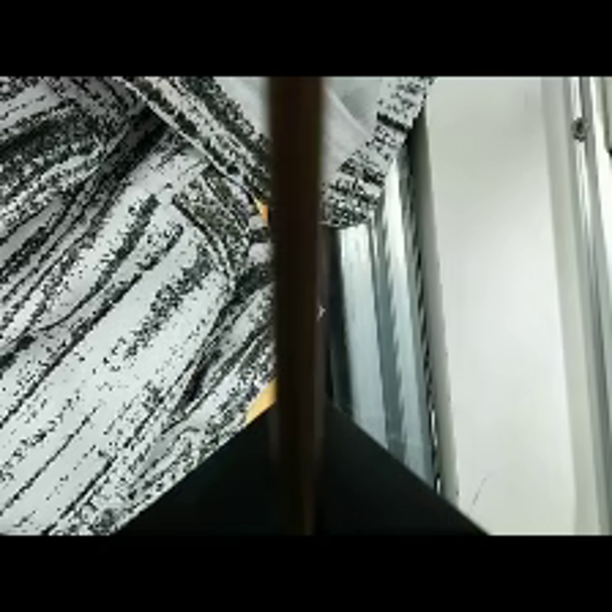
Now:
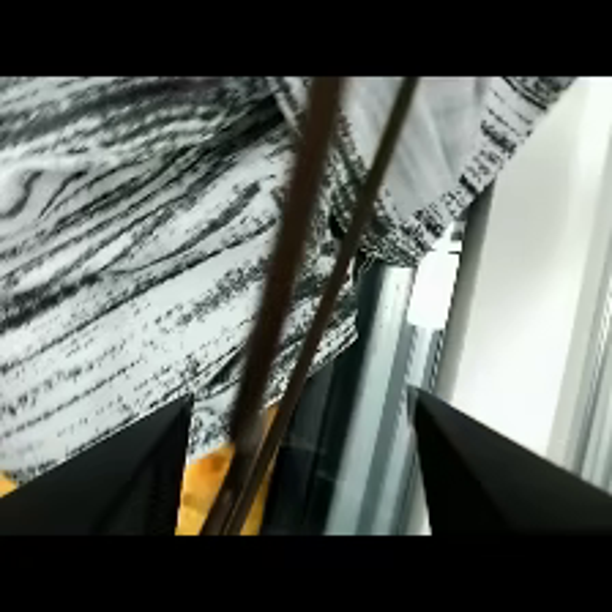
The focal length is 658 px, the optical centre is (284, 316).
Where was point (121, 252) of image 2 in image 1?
[38, 309]
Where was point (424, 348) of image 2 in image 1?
[405, 299]
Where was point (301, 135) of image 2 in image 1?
[185, 135]
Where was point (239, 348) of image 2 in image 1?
[196, 361]
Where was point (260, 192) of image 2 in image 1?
[160, 206]
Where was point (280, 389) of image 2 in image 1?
[256, 387]
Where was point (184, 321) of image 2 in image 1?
[130, 353]
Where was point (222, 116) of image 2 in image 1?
[101, 144]
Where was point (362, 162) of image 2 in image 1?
[265, 138]
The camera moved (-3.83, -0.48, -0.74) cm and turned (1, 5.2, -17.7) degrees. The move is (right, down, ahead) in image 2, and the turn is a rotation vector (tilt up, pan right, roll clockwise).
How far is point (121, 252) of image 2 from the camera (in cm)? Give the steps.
In image 1: (38, 309)
Lens distortion: small
Without the rotation = (38, 309) rotated by (-1, -5.2, 17.7) degrees = (-19, 234)
Disparity in x = -19 - 121 = -140 px
Pixels from centre = -19 - 284 = -303 px
Depth = (focal length · move right - pixels from centre · move ahead) / disparity = (658 · (-3.83) - (-303) · (-0.74)) / (-140) = (-2520.14 - 224.22) / (-140) = -2744.36 / (-140) = 19.6 cm
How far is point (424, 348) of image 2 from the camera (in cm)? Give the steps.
In image 1: (405, 299)
Lens distortion: small
Without the rotation = (405, 299) rotated by (-1, -5.2, 17.7) degrees = (343, 338)
Disparity in x = 343 - 424 = -81 px
Pixels from centre = 343 - 284 = 59 px
Depth = (focal length · move right - pixels from centre · move ahead) / disparity = (658 · (-3.83) - 59 · (-0.74)) / (-81) = (-2520.14 - (-43.66)) / (-81) = -2476.48 / (-81) = 30.6 cm
